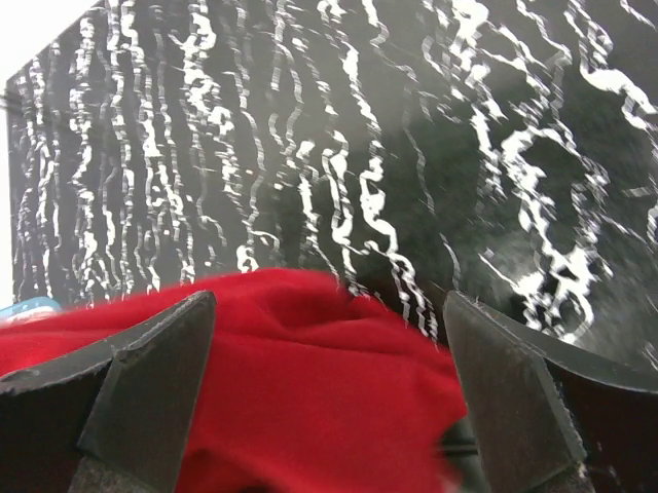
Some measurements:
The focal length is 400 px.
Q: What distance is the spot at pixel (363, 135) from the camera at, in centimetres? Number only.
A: 41.7
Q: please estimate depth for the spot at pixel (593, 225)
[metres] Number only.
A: 0.315
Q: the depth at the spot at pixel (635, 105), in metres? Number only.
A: 0.309
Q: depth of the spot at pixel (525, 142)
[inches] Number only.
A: 13.5
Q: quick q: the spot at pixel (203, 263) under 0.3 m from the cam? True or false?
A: False
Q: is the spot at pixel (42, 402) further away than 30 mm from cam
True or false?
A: True
